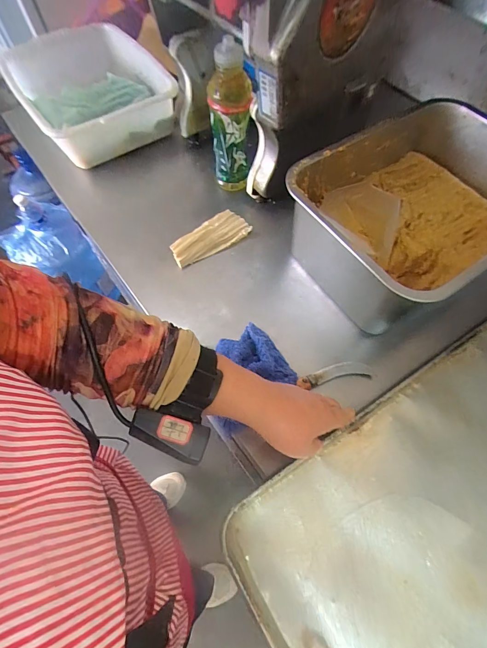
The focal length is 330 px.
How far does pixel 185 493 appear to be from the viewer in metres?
1.08

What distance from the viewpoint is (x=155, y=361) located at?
28.3 cm

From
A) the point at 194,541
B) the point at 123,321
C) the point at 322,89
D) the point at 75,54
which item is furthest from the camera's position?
the point at 194,541

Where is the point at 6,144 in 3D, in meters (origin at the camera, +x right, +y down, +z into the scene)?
(-1.058, -0.800, 1.458)

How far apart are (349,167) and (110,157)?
474 millimetres

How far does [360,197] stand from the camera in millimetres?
399

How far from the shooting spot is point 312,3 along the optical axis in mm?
369

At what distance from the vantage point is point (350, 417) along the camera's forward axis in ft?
1.27

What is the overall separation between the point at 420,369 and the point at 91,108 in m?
0.75

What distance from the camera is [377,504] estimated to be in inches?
14.90

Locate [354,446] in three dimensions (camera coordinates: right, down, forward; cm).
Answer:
(13.7, 15.2, 40.5)

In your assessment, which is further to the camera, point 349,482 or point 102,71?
point 102,71

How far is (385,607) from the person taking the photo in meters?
0.34

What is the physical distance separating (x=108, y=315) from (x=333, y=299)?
0.36 m

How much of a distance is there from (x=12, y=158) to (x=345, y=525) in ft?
6.54

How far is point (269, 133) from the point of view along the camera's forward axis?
49.2 centimetres

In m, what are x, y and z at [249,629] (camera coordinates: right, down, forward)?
(0.018, 0.896, 0.956)

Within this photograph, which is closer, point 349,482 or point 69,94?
point 349,482

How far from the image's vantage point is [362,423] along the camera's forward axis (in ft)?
1.37

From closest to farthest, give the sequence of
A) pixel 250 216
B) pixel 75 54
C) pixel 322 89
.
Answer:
pixel 322 89 → pixel 250 216 → pixel 75 54

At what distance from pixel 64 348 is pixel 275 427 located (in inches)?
7.98

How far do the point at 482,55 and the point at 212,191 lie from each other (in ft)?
2.21

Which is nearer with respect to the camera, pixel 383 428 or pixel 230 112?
pixel 383 428
